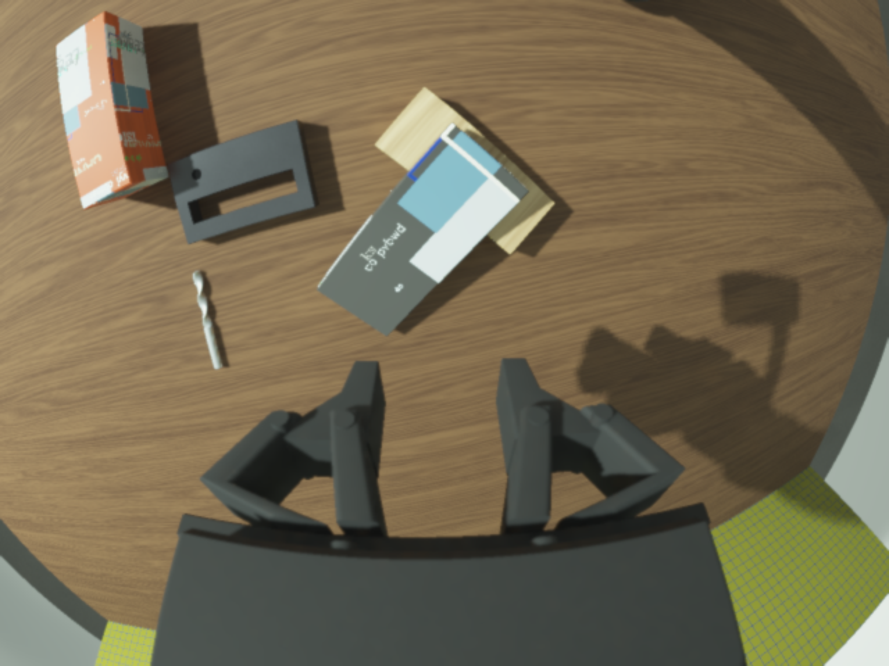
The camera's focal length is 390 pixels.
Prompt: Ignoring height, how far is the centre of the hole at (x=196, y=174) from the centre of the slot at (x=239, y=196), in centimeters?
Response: 2.6 cm

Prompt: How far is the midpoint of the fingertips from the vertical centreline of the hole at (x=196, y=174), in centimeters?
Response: 11.8 cm

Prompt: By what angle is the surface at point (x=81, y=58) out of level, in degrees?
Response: 0 deg

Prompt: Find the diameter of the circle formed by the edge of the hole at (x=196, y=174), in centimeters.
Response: 0.6 cm

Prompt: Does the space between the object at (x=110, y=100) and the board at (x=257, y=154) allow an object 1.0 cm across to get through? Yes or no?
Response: no

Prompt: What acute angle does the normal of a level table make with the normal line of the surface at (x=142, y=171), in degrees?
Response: 90 deg

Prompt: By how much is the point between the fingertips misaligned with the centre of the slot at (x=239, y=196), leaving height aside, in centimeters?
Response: 9.2 cm

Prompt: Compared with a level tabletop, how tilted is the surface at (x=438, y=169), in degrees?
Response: 13 deg

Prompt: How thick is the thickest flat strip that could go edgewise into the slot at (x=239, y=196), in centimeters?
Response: 1.2 cm

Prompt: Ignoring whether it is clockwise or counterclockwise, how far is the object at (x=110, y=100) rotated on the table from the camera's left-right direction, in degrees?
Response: 80 deg

